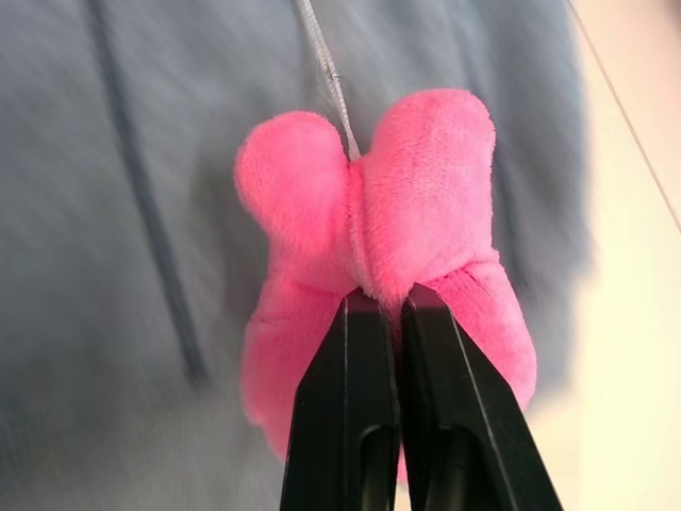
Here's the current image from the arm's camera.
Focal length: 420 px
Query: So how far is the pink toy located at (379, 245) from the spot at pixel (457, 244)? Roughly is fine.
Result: 2 centimetres.
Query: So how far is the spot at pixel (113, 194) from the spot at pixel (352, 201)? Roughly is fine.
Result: 7 centimetres.
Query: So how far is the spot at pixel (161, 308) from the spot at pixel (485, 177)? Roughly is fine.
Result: 9 centimetres.
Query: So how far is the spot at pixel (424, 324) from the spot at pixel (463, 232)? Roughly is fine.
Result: 3 centimetres.
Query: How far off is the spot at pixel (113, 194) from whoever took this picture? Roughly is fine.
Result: 12 centimetres.
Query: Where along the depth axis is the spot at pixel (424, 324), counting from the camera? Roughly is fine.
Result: 7 centimetres.
